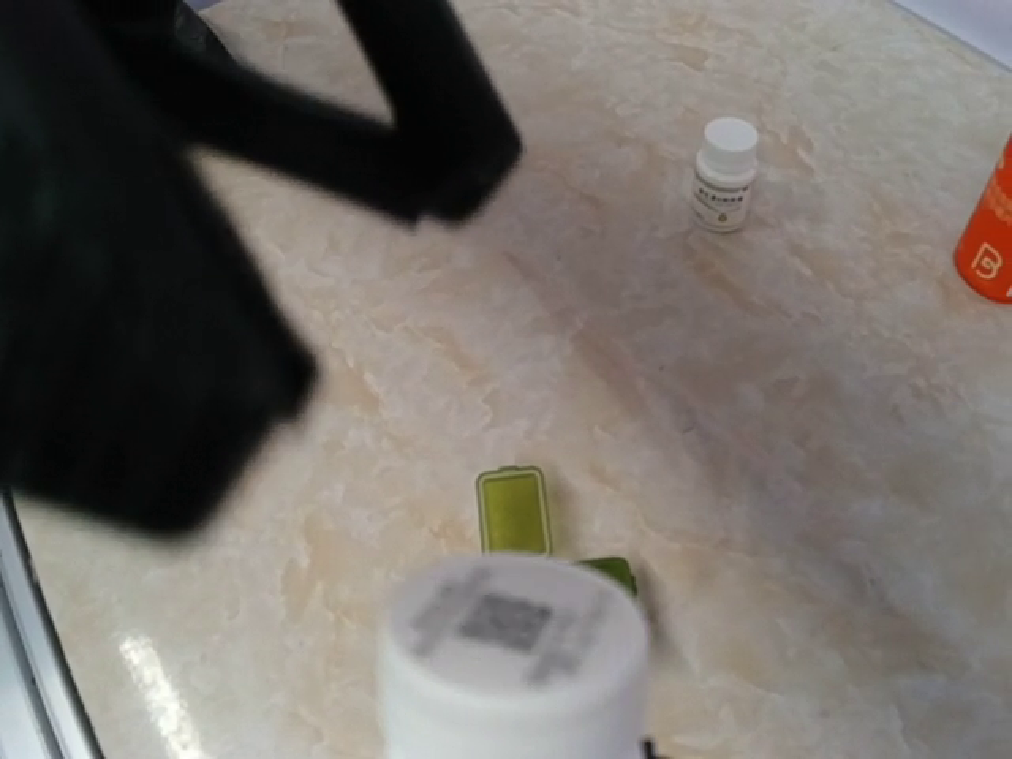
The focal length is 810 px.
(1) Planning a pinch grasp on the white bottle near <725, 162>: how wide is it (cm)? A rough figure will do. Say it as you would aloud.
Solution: three centimetres
